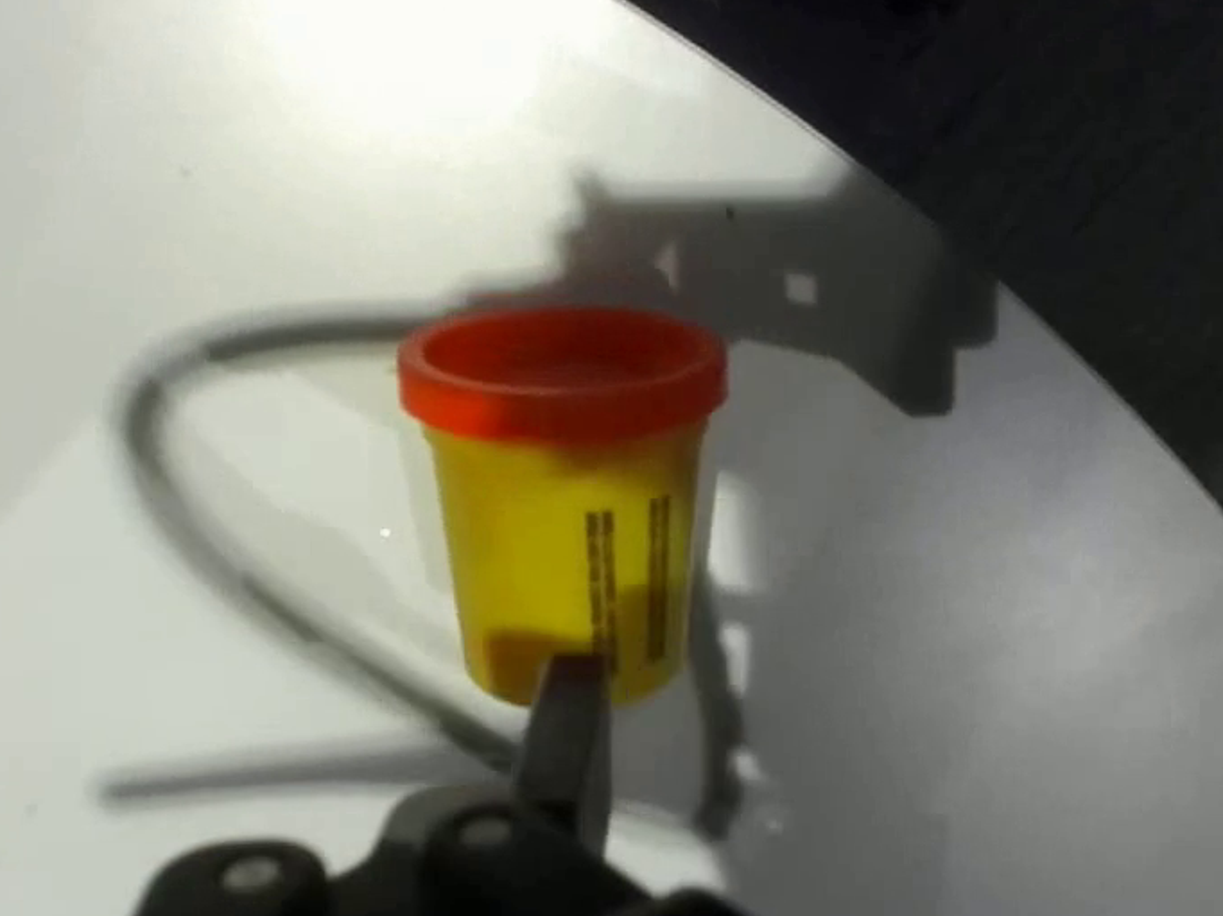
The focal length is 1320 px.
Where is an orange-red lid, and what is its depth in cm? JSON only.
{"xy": [572, 375], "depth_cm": 20.0}
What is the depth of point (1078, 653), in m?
0.250
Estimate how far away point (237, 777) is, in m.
0.251
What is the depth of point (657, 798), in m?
0.256
